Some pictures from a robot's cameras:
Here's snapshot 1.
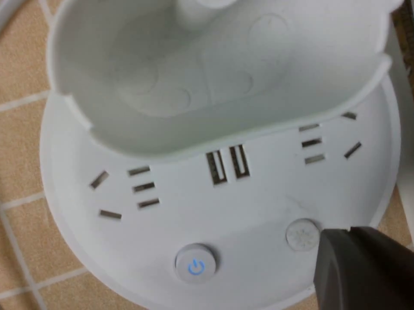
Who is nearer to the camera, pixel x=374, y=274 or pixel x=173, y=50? pixel x=374, y=274
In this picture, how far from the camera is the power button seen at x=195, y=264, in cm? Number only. 14.9
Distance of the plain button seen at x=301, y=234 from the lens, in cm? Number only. 15.4
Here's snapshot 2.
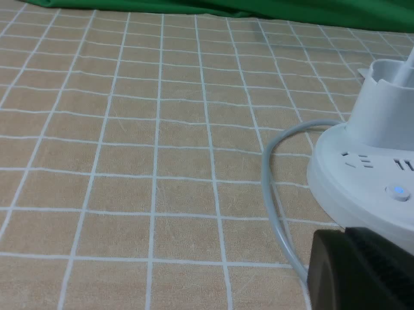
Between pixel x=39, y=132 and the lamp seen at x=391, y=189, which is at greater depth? pixel x=39, y=132
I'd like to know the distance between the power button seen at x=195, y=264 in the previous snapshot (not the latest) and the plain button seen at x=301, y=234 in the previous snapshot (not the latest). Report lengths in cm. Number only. 4.3
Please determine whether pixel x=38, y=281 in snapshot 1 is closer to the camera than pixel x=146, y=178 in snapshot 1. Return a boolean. False
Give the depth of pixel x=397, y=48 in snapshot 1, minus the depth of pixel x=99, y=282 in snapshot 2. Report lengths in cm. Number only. -7.2
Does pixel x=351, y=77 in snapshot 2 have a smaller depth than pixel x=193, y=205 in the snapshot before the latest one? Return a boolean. False
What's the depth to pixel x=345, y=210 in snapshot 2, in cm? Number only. 28.7
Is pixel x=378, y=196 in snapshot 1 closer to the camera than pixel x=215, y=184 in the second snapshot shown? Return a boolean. True
